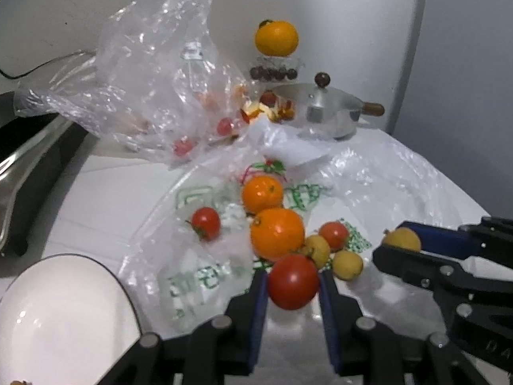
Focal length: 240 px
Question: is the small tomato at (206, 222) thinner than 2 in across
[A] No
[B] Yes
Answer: B

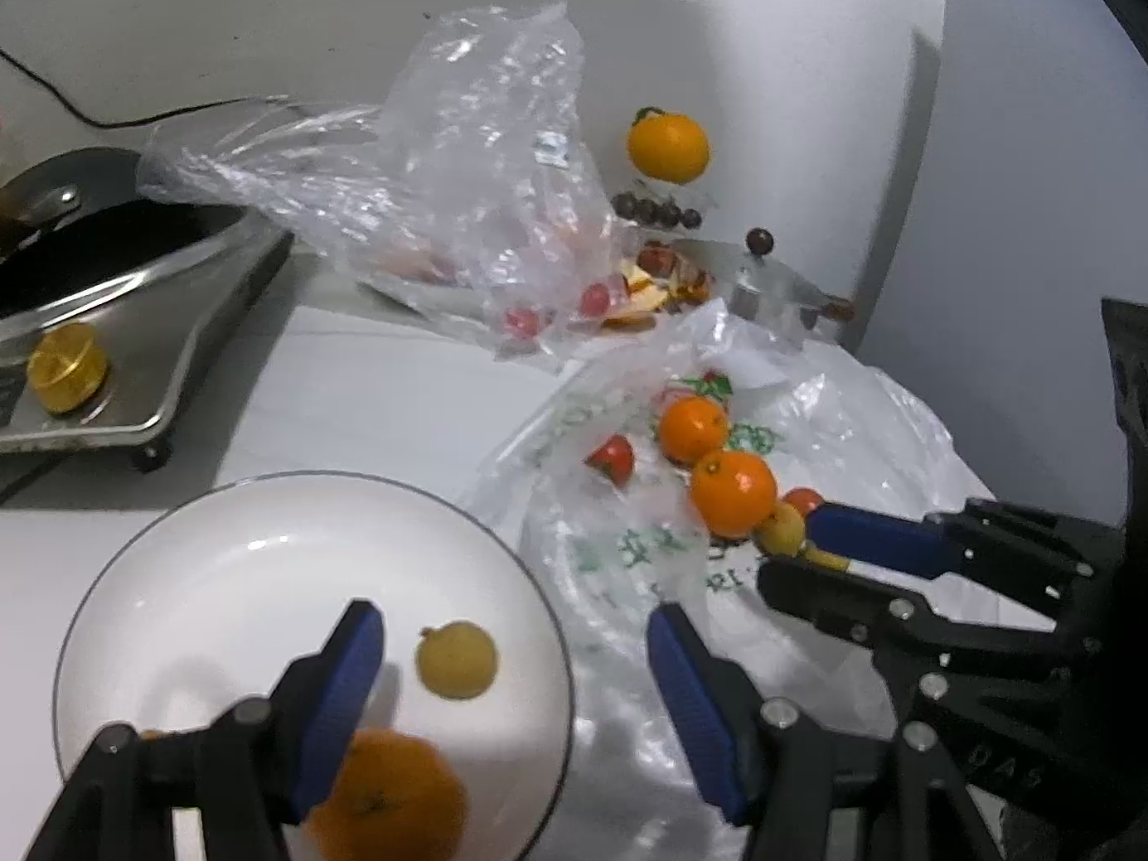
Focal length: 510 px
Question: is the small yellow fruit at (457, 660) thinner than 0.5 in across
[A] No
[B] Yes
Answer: A

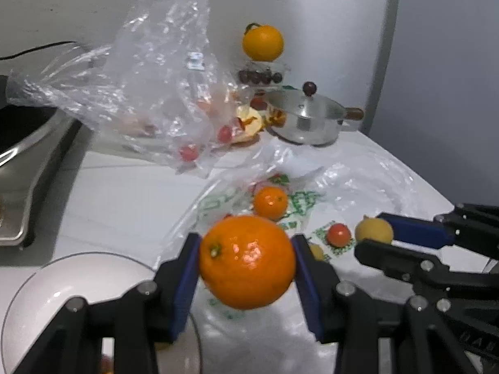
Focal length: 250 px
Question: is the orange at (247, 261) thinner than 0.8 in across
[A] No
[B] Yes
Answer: A

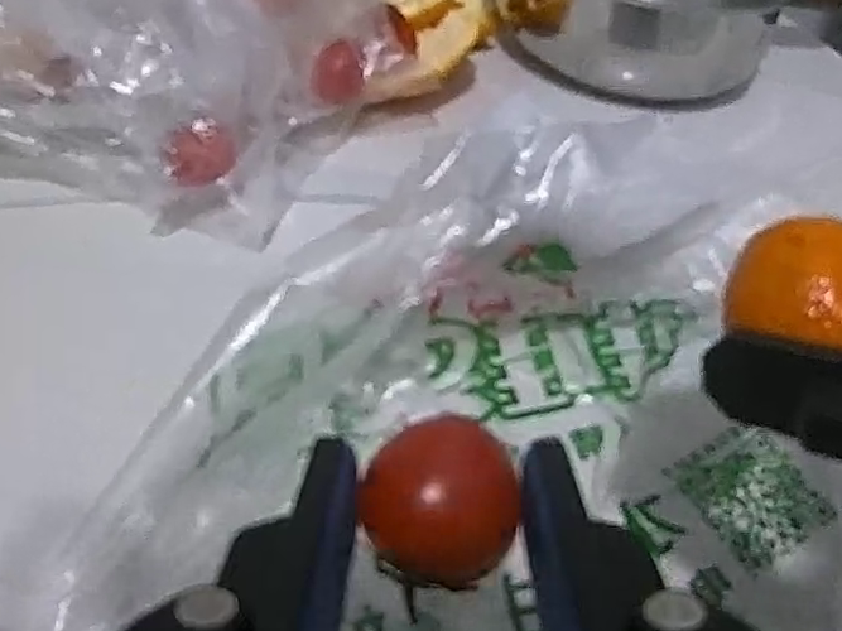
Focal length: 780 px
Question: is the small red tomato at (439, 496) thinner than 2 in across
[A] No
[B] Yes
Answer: B

